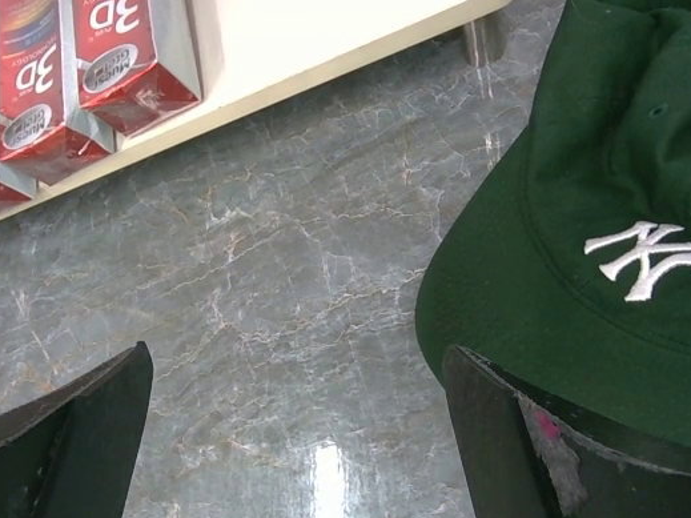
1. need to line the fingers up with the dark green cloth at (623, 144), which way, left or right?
Right.
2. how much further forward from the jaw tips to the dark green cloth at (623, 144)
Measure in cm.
10.7 centimeters.
